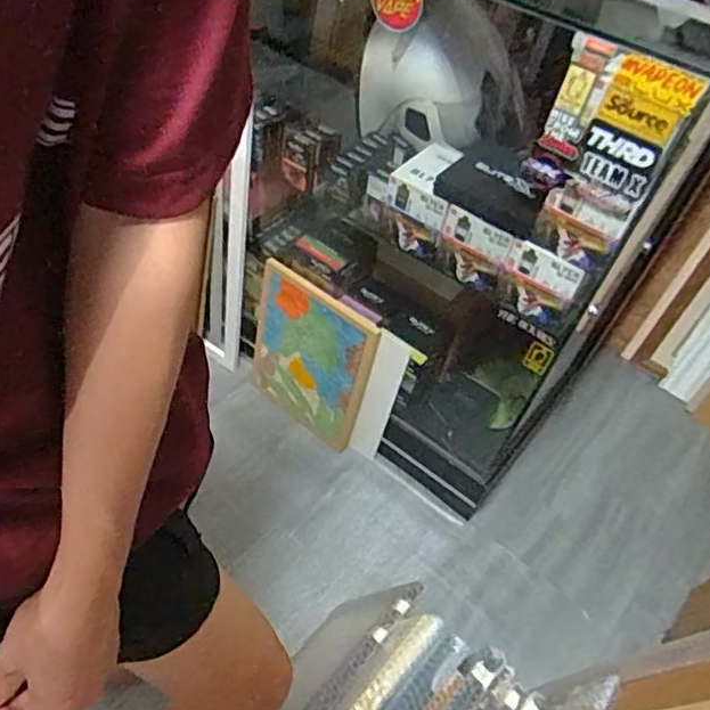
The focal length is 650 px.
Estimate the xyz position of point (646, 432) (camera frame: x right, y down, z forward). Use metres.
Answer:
(0.705, 0.192, 1.675)

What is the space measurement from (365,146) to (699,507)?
113.5 cm

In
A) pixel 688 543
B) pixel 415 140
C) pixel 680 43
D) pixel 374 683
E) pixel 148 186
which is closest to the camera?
pixel 148 186

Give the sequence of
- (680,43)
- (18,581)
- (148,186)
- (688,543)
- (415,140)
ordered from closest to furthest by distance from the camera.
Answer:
(148,186)
(18,581)
(680,43)
(415,140)
(688,543)

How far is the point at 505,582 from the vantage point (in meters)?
1.324

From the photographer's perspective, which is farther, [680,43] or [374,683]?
[374,683]

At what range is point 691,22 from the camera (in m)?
0.717

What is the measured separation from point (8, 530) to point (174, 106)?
27.3 cm

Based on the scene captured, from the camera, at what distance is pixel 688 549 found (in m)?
1.470

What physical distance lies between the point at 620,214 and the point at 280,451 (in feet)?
2.848

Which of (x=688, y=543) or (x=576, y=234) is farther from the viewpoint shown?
(x=688, y=543)

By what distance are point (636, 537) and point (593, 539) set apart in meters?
0.120

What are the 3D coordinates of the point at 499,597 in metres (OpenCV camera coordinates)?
(0.277, 0.476, 1.302)

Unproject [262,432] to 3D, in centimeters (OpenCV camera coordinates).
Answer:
(-21.4, 17.7, 146.2)

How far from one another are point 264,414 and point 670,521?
939 mm

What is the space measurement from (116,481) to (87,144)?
19.6 centimetres

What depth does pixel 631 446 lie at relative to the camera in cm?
165.3

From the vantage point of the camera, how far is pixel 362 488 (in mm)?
1386

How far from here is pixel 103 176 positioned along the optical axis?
302 mm

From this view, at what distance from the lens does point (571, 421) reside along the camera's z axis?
172.4cm

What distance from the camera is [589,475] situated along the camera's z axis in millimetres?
1560

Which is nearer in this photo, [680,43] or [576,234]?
[680,43]

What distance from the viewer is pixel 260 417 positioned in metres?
1.480
